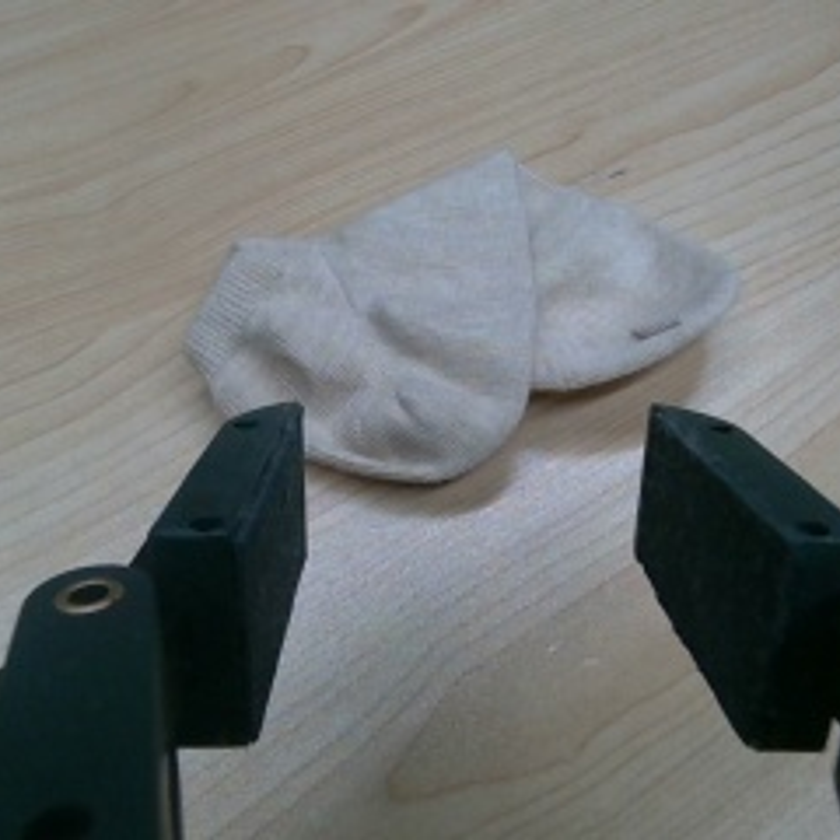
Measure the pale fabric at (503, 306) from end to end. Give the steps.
Real size ≈ 12.4 cm
Endpoints: (218, 404), (688, 243)
Size in the image = √((688 − 218)² + (404 − 243)²) = 497 px
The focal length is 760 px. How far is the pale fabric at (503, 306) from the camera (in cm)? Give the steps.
Depth = focal length × real size ÷ size in the image = 760 × 12.4 ÷ 497 = 19.0 cm
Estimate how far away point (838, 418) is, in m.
0.175
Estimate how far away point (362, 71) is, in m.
0.260
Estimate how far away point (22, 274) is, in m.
0.207
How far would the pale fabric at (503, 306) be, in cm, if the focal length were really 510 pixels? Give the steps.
Depth = focal length × real size ÷ size in the image = 510 × 12.4 ÷ 497 = 12.7 cm
